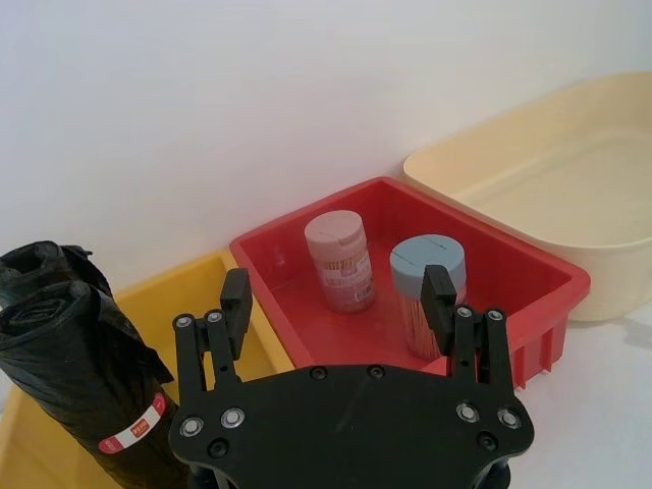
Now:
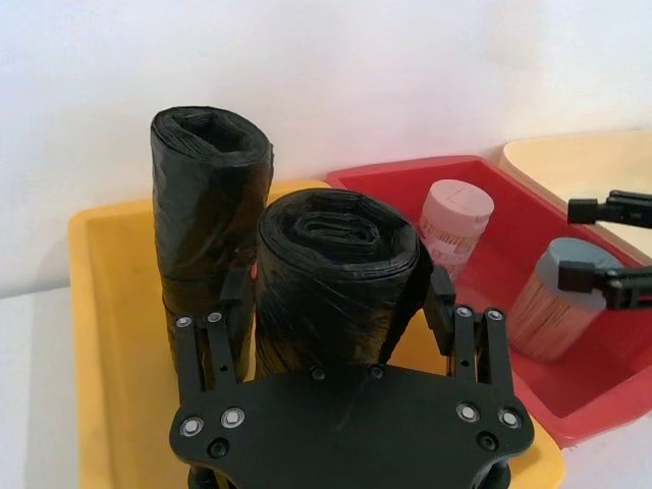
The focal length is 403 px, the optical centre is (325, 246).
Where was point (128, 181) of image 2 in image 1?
hidden
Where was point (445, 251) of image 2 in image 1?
[335, 277]
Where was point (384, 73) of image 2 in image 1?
[232, 149]
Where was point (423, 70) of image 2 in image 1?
[270, 133]
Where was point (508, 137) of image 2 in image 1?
[406, 149]
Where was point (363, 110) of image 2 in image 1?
[228, 183]
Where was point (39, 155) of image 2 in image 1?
out of view
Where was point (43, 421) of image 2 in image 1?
out of view
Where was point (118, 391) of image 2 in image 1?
[56, 468]
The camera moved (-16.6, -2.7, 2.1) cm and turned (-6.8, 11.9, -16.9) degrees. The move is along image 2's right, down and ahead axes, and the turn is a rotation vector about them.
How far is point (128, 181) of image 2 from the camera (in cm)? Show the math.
In image 1: hidden, so can't triangulate
Estimated depth ≈ 26.6 cm
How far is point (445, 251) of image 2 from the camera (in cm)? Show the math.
In image 1: (335, 277)
Lens distortion: small
Without the rotation = (335, 277) rotated by (6.8, -11.9, 16.9) degrees = (249, 219)
Disparity in x = 249 - 445 = -196 px
Pixels from centre = 249 - 325 = -76 px
Depth = (focal length × move right - pixels from centre × move ahead) / disparity = (403 × (-16.6) - (-76) × 2.1) / (-196) = (-6689.8 - (-159.6)) / (-196) = -6530.2 / (-196) = 33.3 cm
